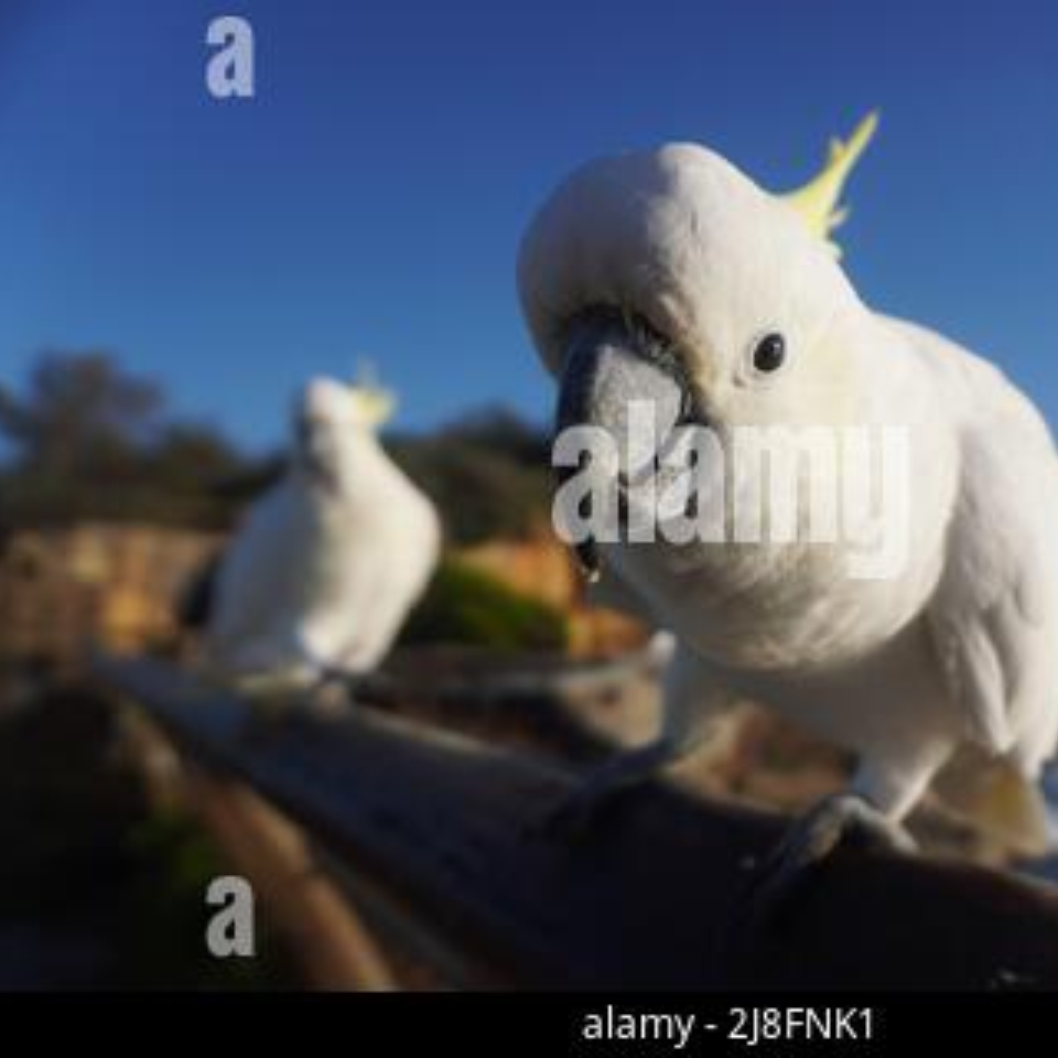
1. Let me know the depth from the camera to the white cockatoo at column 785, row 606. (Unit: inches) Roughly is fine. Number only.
23
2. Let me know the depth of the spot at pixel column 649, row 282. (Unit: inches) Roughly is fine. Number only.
20
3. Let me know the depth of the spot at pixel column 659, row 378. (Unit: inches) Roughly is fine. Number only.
20
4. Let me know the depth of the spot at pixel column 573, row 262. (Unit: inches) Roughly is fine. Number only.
20
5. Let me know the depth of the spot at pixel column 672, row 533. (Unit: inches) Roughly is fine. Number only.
21
